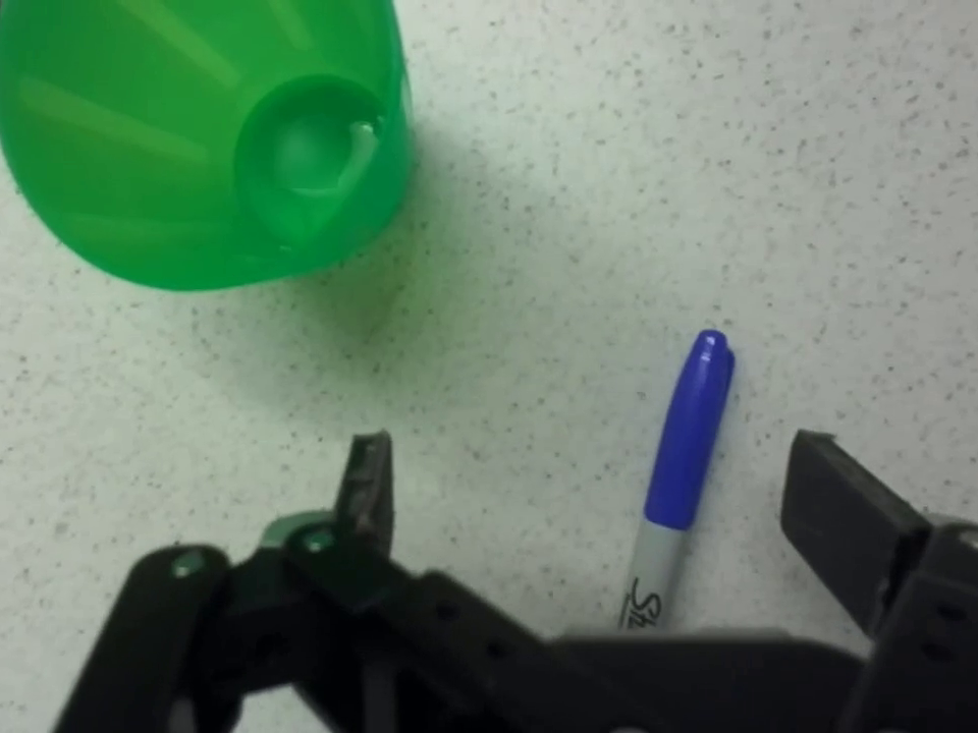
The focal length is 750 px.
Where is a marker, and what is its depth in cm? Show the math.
Position in the image: (698, 400)
Opposite edges: (652, 475), (701, 488)
Apparent span = √((701 - 652)² + (488 - 475)²) = 51 px
True span ≈ 1.3 cm
Distance from the camera = focal length · true span / apparent span = 750 · 1.3 / 51 = 19.1 cm
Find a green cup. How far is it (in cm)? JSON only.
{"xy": [240, 110], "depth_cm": 20.4}
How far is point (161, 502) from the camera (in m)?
0.227
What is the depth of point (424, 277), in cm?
21.0
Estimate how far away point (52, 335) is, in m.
0.229
